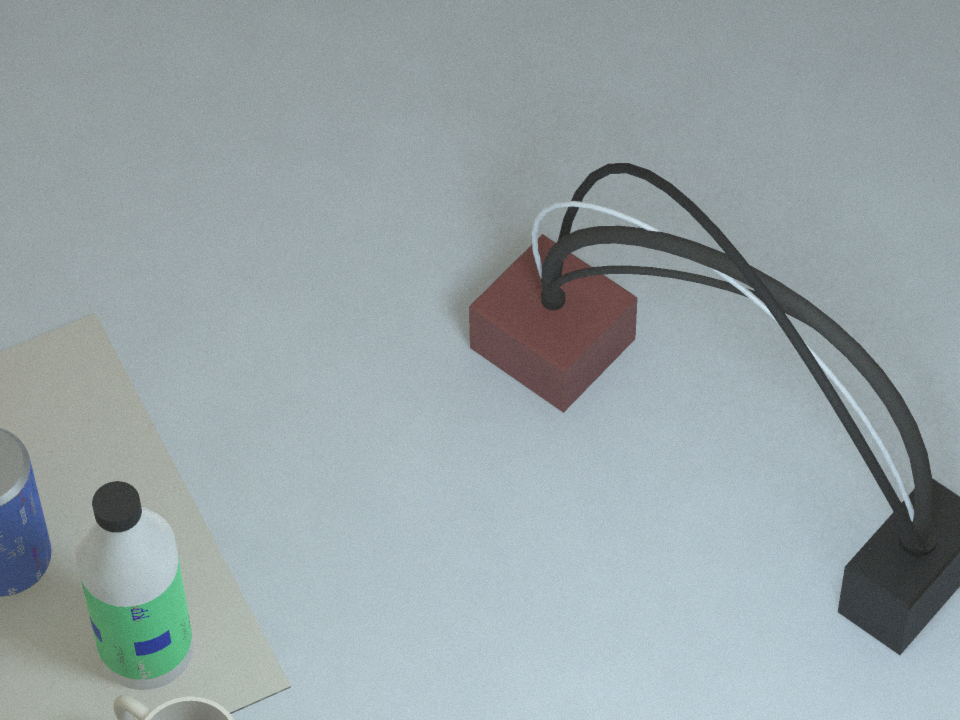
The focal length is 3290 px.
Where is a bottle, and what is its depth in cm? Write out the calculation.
Pixel: (134, 590)
Endpoints: (85, 595), (181, 574)
Span in pixels = √((181 - 85)² + (595 - 574)²) = 98 px
Physical span ≈ 6.3 cm
Distance from the camera = focal length × physical span / span in pixels = 3290 × 6.3 / 98 = 211.5 cm
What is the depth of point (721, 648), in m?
2.217
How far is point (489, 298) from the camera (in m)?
2.309
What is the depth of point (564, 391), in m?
2.298
